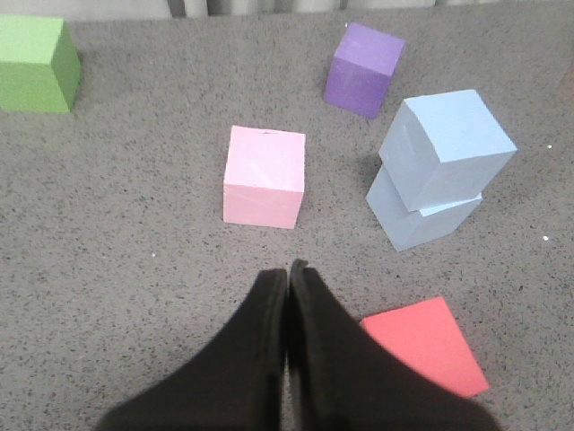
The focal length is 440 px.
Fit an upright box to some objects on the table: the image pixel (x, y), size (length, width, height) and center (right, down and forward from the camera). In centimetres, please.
pink block: [264, 176], [6.0, 6.0, 6.1], [-2.0, -2.8, 37.1] cm

